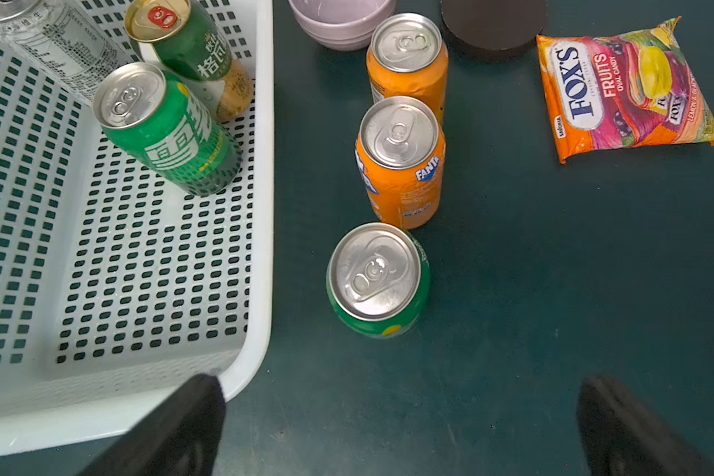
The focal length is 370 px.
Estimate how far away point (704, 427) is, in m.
0.29
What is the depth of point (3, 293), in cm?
30.6
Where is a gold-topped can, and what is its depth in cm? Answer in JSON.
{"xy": [196, 57], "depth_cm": 32.5}
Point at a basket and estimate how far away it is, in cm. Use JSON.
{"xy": [23, 408], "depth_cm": 23.0}
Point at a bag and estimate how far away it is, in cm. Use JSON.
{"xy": [627, 85], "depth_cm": 37.9}
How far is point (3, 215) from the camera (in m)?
0.32
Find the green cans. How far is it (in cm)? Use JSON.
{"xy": [173, 136], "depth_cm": 29.0}
